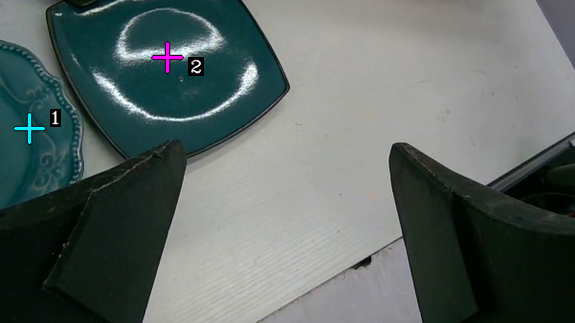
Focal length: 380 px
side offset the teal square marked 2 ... Left 12.0cm
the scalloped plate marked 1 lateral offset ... Left 21.1cm
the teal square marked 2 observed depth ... 35.6cm
